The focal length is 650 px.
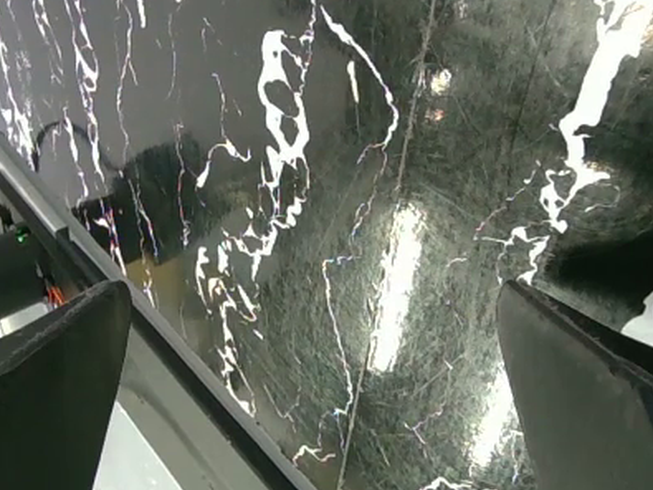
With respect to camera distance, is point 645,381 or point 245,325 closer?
point 645,381

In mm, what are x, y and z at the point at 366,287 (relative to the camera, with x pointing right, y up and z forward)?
(13, -13, 208)

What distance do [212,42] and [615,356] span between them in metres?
0.172

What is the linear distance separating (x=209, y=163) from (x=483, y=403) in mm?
139

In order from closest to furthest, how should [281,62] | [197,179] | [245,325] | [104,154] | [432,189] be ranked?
1. [432,189]
2. [281,62]
3. [197,179]
4. [245,325]
5. [104,154]

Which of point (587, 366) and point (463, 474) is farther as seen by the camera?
point (463, 474)

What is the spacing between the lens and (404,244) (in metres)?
0.186

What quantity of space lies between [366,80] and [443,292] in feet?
0.202

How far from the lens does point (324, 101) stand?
7.40 inches

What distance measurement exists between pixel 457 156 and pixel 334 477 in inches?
6.85

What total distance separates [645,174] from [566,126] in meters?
0.018

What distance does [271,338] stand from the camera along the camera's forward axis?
275 mm

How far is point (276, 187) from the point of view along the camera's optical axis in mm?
226

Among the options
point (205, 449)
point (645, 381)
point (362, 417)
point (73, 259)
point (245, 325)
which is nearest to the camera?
point (645, 381)

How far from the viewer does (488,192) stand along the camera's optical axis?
15.5cm

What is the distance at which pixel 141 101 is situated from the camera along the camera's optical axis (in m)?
0.284

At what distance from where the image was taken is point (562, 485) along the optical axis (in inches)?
4.48

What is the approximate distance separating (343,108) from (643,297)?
0.092 m

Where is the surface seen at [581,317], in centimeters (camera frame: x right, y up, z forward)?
(4.6, -1.3, 11.7)

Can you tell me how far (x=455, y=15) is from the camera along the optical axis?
142 mm

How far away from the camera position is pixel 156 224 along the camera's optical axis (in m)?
0.326

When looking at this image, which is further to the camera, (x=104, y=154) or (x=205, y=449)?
(x=205, y=449)

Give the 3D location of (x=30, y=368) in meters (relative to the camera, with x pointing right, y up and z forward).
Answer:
(-0.045, -0.019, 0.098)
